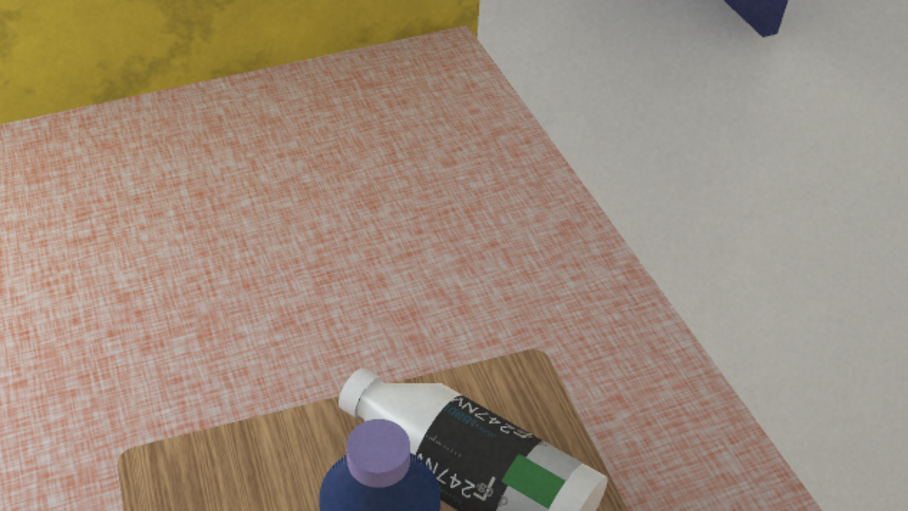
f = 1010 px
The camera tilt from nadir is 44 degrees.
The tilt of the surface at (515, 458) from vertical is 85 degrees.
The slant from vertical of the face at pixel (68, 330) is 90 degrees.
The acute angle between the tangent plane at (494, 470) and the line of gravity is 62 degrees.
